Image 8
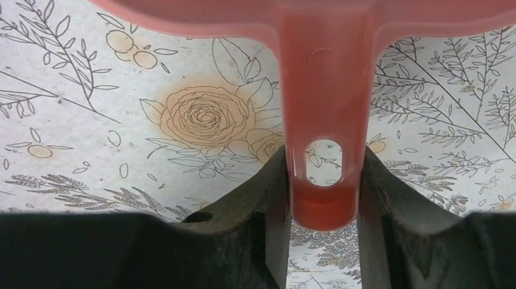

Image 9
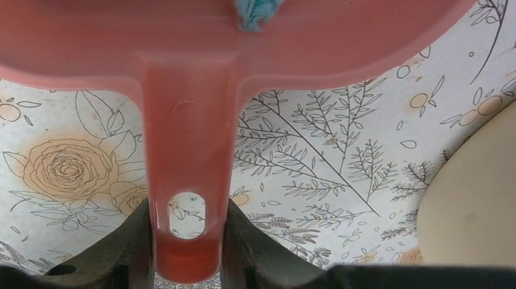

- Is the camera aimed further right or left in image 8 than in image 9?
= left
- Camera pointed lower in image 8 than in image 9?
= yes
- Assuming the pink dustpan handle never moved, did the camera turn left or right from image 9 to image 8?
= left
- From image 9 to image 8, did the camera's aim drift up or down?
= down
